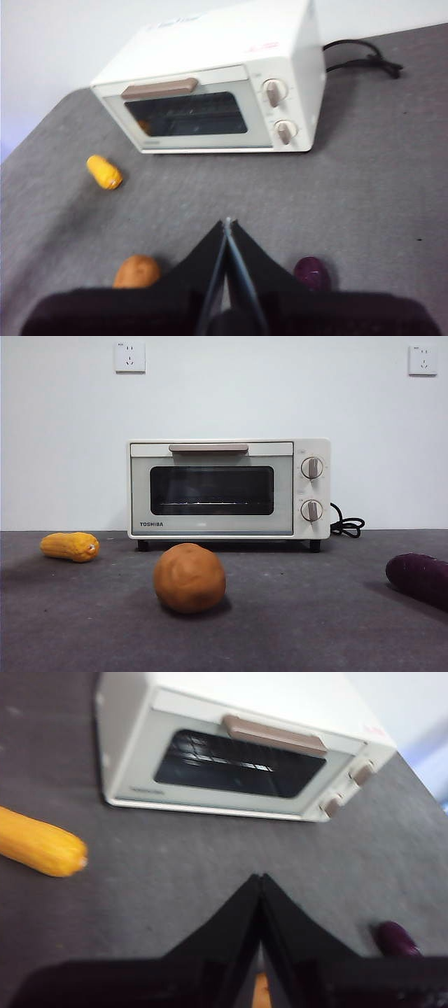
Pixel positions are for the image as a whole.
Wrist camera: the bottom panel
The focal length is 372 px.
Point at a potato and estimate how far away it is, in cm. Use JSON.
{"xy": [260, 992], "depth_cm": 38.6}
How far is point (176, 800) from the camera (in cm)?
47.8
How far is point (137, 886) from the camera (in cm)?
42.2
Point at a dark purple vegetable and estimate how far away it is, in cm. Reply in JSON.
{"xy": [397, 938], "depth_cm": 53.0}
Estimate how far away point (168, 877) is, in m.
0.45
